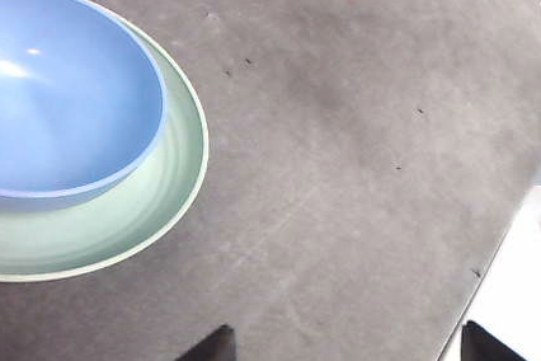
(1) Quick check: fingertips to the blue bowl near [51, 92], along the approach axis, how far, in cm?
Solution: 24.6 cm
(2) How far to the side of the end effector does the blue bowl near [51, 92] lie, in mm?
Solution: 181 mm left
